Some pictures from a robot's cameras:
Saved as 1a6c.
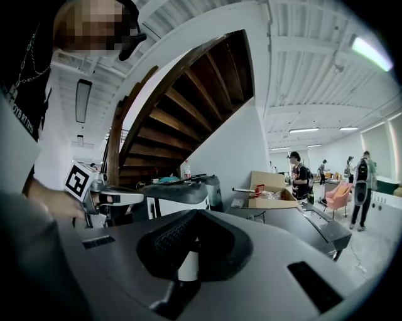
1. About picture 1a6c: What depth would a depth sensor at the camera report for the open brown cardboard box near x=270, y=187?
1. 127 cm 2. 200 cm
1
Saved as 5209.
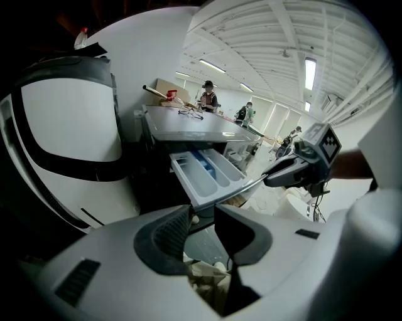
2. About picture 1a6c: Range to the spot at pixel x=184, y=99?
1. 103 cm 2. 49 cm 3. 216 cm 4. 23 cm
1
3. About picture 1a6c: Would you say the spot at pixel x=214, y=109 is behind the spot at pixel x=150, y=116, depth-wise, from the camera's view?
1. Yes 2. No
1
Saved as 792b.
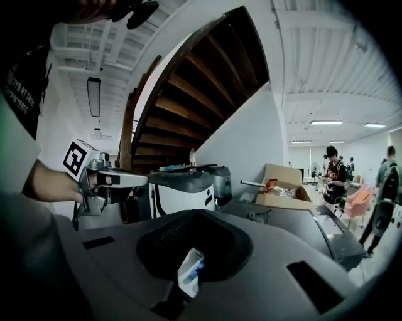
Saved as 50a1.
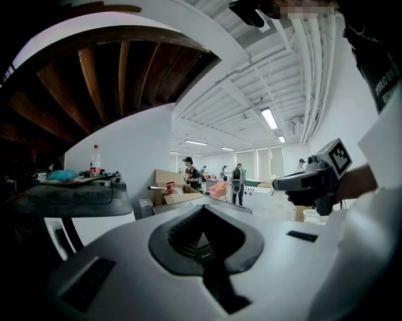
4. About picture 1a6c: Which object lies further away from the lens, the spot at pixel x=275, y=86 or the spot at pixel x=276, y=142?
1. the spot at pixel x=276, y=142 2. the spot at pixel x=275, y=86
1
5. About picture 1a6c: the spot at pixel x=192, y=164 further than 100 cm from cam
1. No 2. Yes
2
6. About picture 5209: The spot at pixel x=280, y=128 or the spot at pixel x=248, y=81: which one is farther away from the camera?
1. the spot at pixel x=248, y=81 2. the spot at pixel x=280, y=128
2
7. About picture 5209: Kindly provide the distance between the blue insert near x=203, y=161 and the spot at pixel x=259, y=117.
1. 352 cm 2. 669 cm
2
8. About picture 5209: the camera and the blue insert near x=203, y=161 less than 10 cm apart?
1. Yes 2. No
2
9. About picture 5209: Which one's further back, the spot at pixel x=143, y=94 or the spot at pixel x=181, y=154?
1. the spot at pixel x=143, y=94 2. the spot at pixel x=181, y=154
1
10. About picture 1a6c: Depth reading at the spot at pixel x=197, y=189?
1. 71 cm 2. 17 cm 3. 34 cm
1
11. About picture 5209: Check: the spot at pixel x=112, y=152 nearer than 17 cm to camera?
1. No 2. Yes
1
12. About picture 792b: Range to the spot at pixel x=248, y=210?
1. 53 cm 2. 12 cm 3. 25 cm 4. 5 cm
1
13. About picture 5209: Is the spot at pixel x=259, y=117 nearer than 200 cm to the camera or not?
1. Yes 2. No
2
